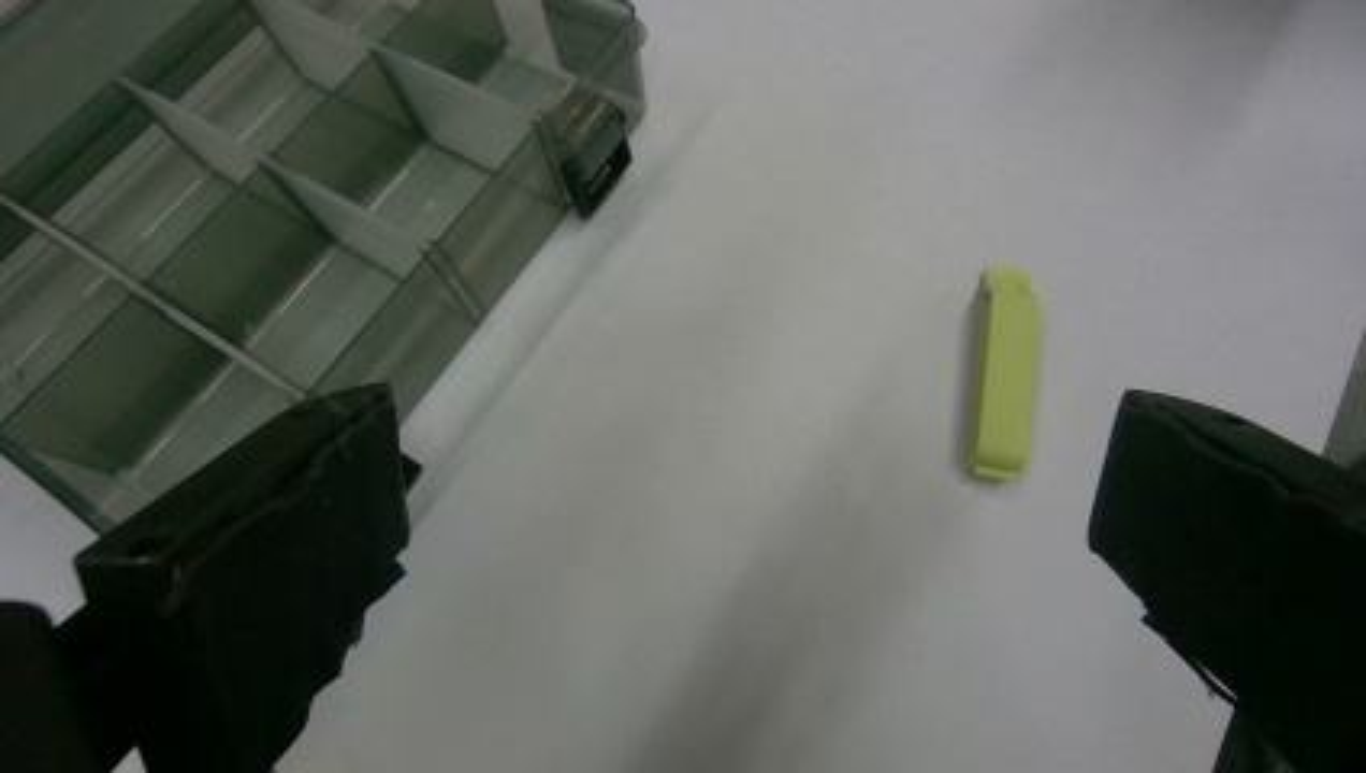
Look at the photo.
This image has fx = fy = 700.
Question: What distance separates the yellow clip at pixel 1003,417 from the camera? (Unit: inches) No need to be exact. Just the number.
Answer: 7

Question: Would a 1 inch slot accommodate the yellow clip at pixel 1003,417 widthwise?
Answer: Yes

